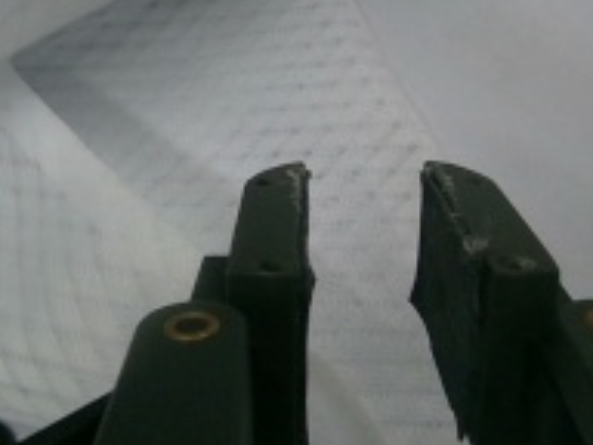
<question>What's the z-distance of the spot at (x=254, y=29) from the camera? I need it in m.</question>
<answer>0.174</answer>
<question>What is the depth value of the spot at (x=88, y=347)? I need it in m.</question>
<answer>0.142</answer>
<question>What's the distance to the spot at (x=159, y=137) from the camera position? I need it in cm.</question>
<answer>16.7</answer>
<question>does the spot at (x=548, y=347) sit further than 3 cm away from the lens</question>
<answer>Yes.</answer>
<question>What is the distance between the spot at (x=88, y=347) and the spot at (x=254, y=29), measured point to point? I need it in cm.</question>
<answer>8.9</answer>
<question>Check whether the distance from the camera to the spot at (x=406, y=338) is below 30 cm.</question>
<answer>Yes.</answer>
